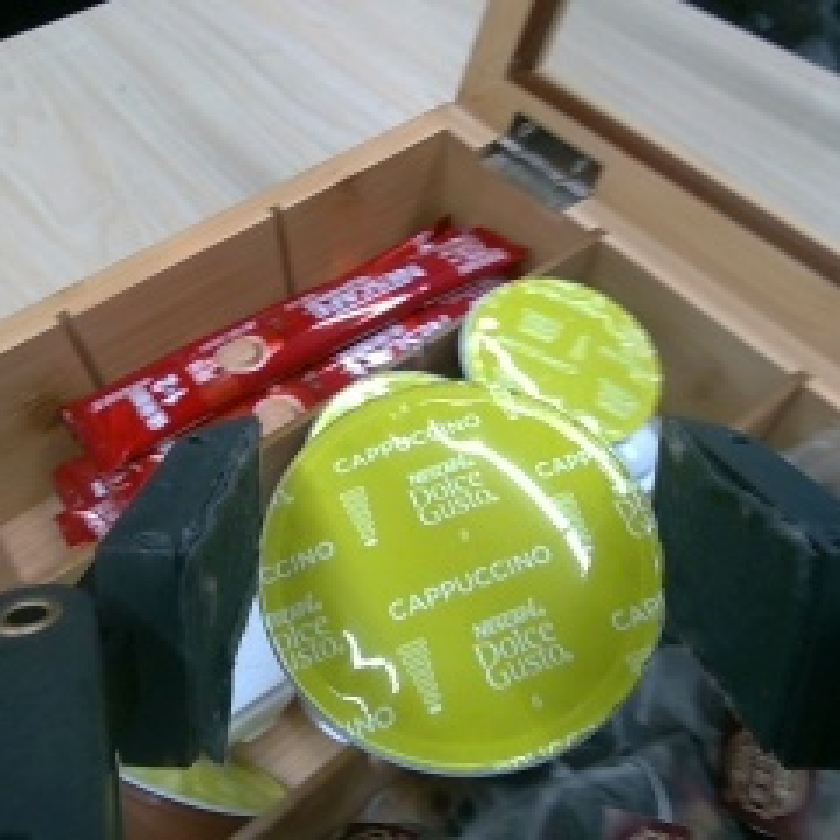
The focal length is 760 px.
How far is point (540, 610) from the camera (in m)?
0.09
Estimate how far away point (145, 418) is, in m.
0.21
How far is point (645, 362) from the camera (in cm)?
20.2
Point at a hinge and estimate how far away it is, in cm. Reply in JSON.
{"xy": [530, 155], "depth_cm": 24.7}
